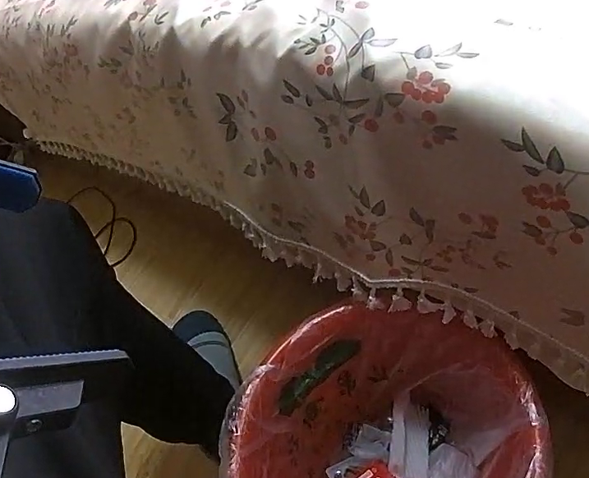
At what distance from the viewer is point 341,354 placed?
536mm

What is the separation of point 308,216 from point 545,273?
20.3 cm

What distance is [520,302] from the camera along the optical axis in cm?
35.1

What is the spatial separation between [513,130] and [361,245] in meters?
0.18

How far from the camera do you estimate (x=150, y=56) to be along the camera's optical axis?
42.2 centimetres

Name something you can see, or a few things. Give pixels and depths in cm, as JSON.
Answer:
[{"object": "red bin", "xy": [297, 466], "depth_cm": 54.2}, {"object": "floral cover", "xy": [478, 54], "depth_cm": 27.3}]

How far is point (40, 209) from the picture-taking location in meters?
0.36

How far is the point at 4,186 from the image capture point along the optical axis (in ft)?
0.59

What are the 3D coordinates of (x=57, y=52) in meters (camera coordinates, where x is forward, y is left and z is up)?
(0.523, 0.283, 0.231)

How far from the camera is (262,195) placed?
449 mm

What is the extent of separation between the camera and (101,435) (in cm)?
29.5

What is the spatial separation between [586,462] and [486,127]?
578 millimetres

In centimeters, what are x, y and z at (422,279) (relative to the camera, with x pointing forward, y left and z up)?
(41.4, -10.7, -3.3)

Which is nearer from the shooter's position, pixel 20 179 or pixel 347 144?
pixel 20 179

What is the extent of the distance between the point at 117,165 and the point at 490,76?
583 mm

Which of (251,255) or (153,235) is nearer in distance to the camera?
(251,255)

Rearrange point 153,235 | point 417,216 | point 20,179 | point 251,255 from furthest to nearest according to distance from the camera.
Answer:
point 153,235 → point 251,255 → point 417,216 → point 20,179

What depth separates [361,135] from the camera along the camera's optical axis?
1.083ft
